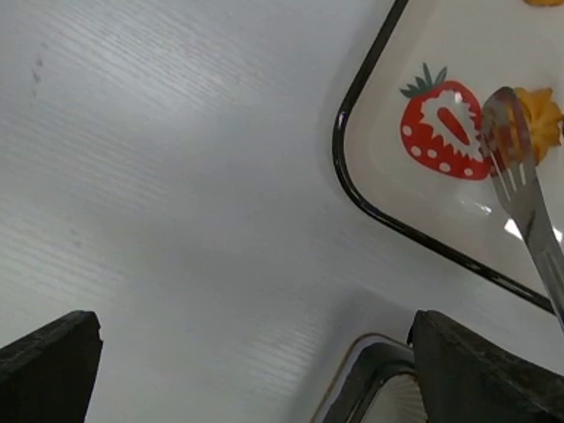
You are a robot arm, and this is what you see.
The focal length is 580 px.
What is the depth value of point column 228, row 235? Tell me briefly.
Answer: Close to 31.1 cm.
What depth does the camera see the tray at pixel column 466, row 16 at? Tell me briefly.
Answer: Maybe 30.6 cm.
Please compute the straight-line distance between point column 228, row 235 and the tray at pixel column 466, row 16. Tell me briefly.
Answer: Best guess: 16.9 cm.
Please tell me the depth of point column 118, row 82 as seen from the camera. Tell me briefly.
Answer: About 29.2 cm from the camera.
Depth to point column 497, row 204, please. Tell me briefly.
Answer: 32.4 cm, roughly.
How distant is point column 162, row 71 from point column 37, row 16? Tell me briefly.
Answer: roughly 6.4 cm
